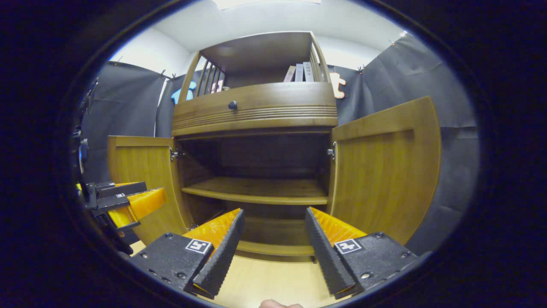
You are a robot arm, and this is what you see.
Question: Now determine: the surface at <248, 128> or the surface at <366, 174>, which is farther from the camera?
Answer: The surface at <248, 128>

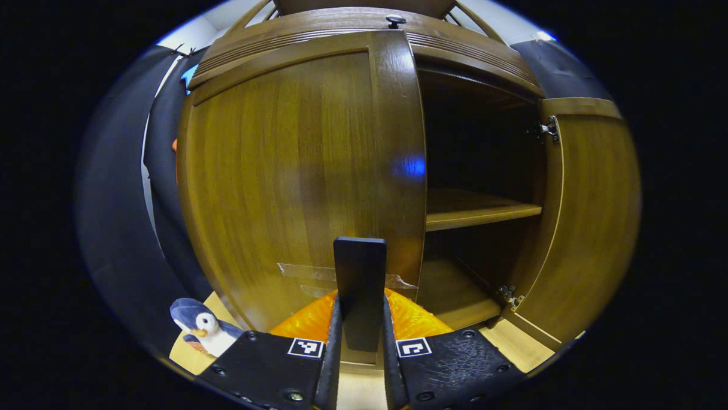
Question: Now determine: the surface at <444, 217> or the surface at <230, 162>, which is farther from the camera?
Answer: The surface at <444, 217>

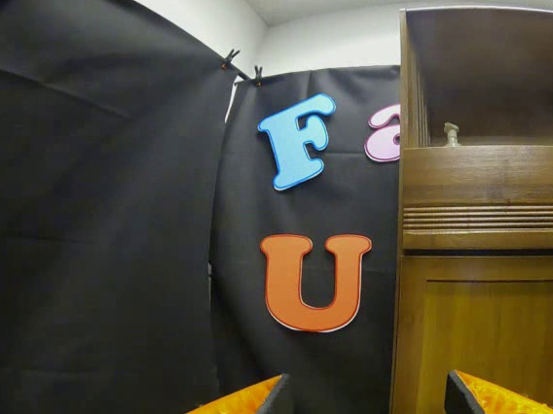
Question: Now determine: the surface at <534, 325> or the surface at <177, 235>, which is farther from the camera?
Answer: The surface at <177, 235>

